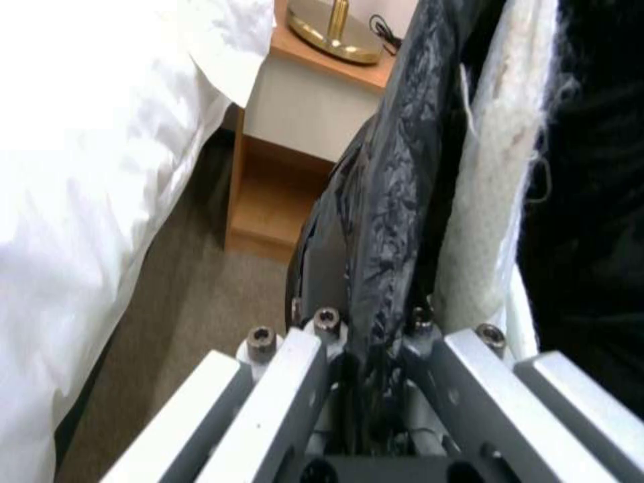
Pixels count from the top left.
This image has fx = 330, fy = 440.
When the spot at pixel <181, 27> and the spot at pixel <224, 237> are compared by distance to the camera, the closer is the spot at pixel <181, 27>.
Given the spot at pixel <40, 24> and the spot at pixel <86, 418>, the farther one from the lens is the spot at pixel <86, 418>.
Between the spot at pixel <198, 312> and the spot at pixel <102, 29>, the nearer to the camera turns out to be the spot at pixel <102, 29>.
